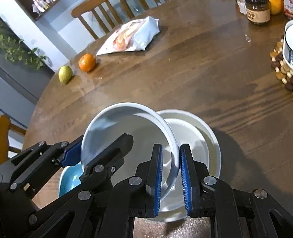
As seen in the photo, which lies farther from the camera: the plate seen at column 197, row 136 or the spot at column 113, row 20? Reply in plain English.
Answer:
Farther: the spot at column 113, row 20
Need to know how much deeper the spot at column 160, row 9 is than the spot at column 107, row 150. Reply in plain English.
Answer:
Around 15.7 inches deeper.
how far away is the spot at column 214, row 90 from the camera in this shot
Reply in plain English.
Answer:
10.4 inches or so.
